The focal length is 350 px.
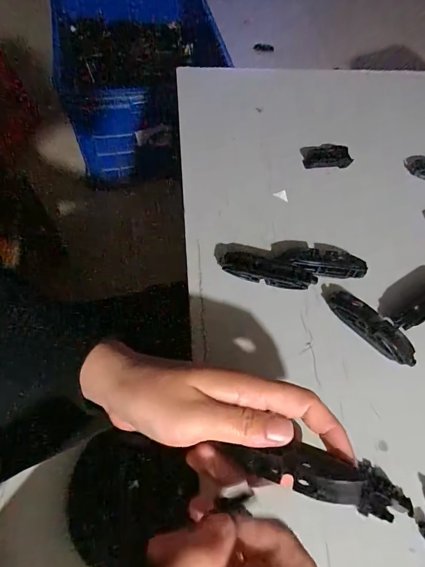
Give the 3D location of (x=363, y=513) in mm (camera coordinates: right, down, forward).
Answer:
(101, 154, 233)

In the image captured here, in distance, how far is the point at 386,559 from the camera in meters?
0.225

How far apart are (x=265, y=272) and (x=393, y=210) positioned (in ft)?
0.546

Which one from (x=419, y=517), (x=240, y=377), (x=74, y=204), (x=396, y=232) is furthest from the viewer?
(x=396, y=232)

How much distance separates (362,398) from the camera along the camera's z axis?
0.877ft

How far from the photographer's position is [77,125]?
24.8 cm

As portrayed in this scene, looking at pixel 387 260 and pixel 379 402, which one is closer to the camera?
pixel 379 402

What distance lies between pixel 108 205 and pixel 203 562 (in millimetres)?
275

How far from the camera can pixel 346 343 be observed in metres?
0.281

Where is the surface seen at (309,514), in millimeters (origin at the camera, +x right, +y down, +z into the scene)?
(63, 150, 227)

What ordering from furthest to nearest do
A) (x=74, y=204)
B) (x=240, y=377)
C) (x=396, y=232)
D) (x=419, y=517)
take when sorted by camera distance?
(x=396, y=232), (x=74, y=204), (x=419, y=517), (x=240, y=377)

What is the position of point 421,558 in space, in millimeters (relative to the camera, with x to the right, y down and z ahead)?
(135, 178, 226)

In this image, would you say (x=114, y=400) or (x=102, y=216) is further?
(x=102, y=216)

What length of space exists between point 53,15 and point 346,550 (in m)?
0.335

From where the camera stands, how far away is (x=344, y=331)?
283 mm

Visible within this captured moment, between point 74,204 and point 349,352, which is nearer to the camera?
point 349,352

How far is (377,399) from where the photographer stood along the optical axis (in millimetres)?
267

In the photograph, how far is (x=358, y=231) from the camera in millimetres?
381

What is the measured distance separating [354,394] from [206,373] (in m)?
0.141

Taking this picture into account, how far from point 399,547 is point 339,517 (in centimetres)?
4.2

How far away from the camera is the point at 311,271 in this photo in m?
0.299

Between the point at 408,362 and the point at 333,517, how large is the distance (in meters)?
0.127

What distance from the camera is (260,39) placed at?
280 mm
